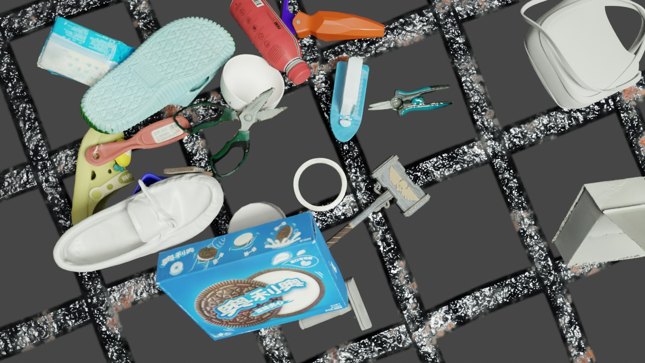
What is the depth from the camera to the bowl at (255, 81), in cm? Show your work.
Edges: (220, 83), (284, 83)
True span across the line of sight ≈ 10.8 cm
Apparent span = 284 − 220 = 64 px
Focal length ≈ 460 px
Depth = focal length × true span ÷ apparent span = 460 × 10.8 ÷ 64 = 77.6 cm
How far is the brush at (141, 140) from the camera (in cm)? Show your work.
Edges: (85, 159), (189, 124)
True span across the line of sight ≈ 17.8 cm
Apparent span = √((189 − 85)² + (159 − 124)²) = 110 px
Depth = focal length × true span ÷ apparent span = 460 × 17.8 ÷ 110 = 74.4 cm
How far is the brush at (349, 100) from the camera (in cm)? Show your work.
Edges: (354, 56), (343, 142)
True span across the line of sight ≈ 14.6 cm
Apparent span = √((354 − 343)² + (142 − 56)²) = 87 px
Depth = focal length × true span ÷ apparent span = 460 × 14.6 ÷ 87 = 77.2 cm
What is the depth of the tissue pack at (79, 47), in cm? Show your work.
Edges: (55, 20), (133, 51)
True span across the line of sight ≈ 14.1 cm
Apparent span = √((133 − 55)² + (51 − 20)²) = 84 px
Depth = focal length × true span ÷ apparent span = 460 × 14.1 ÷ 84 = 77.2 cm
